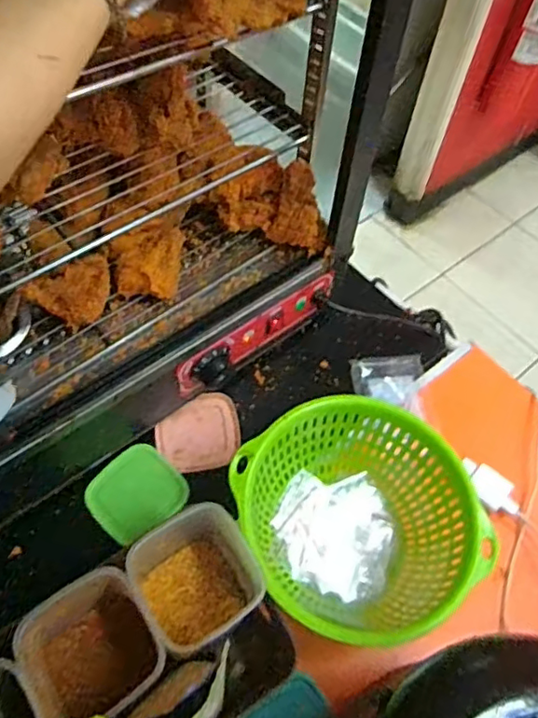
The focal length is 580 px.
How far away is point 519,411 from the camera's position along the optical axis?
2.428 ft

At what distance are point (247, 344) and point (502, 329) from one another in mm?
1300

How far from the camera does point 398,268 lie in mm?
1805

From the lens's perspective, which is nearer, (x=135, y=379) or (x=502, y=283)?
(x=135, y=379)

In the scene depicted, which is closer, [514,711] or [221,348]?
[514,711]

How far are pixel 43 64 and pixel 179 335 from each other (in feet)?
1.244

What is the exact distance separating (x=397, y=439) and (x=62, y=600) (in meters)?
0.357

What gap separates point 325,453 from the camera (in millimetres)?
670

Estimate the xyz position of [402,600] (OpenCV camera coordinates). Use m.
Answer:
(0.131, 0.236, 0.594)

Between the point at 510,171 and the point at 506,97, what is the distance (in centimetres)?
55.0

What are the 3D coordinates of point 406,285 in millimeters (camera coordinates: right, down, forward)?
(418, -226, 1757)

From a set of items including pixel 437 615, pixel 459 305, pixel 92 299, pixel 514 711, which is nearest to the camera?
pixel 514 711

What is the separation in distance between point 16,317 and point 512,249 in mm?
1739

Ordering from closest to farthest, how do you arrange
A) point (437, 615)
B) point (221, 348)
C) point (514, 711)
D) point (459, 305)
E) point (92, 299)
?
point (514, 711), point (437, 615), point (92, 299), point (221, 348), point (459, 305)

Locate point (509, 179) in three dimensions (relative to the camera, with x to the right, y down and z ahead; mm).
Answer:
(855, -640, 2017)

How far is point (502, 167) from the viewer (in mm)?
2054

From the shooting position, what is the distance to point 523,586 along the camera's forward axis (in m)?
0.639

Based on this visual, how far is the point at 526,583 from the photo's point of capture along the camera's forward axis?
0.641 meters

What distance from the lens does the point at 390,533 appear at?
648 millimetres

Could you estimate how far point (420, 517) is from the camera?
2.098ft

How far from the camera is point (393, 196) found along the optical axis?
1878 millimetres

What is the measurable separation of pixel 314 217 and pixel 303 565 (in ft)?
1.225

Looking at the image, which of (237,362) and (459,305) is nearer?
(237,362)
